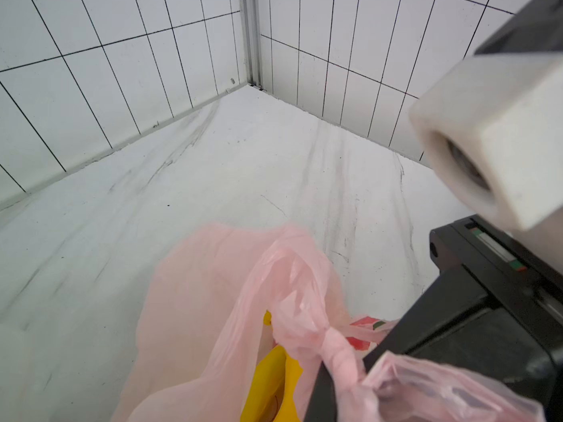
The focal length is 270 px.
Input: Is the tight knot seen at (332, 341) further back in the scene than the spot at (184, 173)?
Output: no
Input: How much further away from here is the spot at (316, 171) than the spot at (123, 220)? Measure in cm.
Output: 7.4
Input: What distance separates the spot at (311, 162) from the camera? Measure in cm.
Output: 51.7
